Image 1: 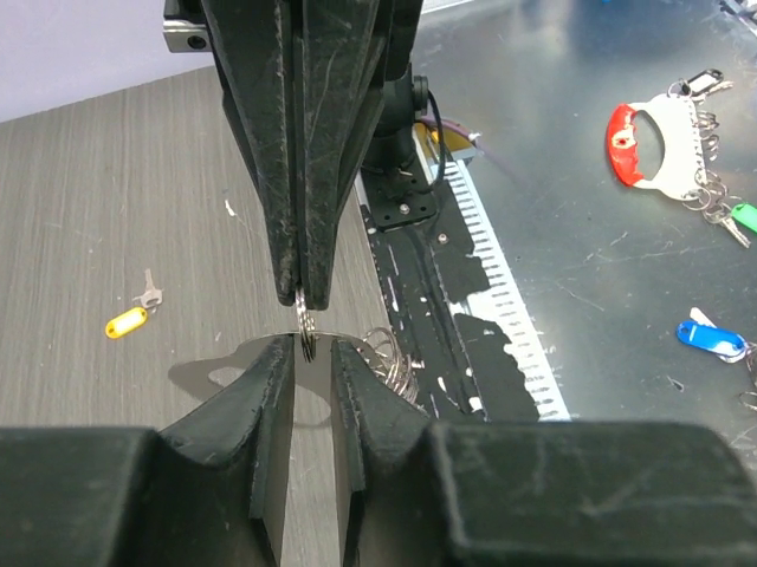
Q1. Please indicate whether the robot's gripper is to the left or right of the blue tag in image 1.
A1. left

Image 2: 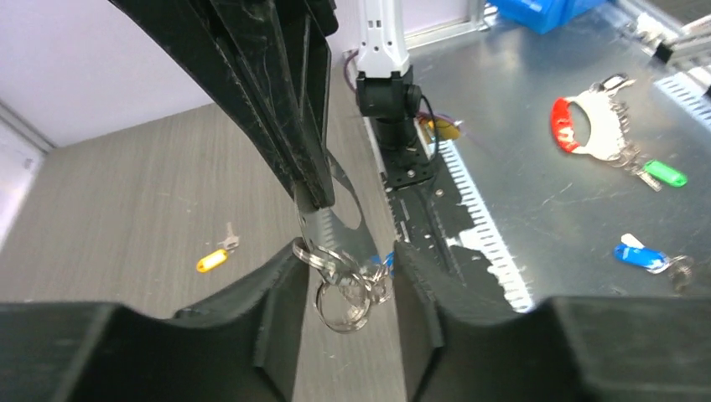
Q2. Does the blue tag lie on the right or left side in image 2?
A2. right

